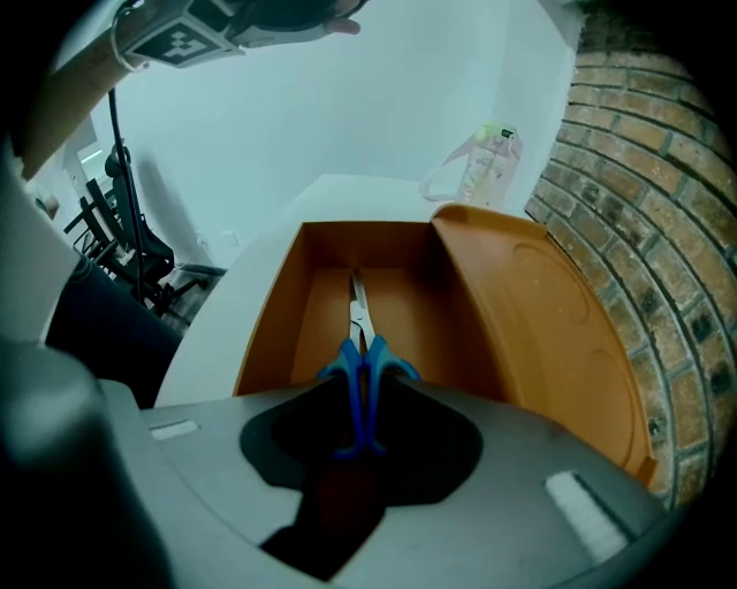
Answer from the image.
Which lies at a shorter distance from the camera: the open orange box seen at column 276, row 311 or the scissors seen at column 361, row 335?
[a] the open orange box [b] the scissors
[a]
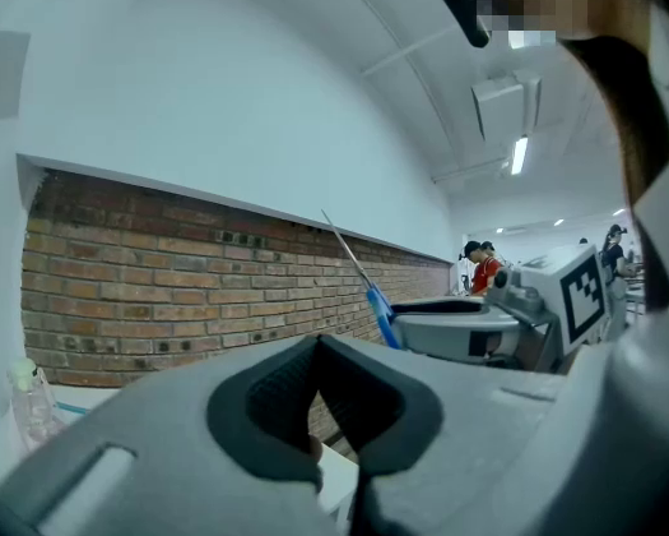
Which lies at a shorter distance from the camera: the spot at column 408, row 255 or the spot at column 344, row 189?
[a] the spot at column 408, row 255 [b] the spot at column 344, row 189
[b]
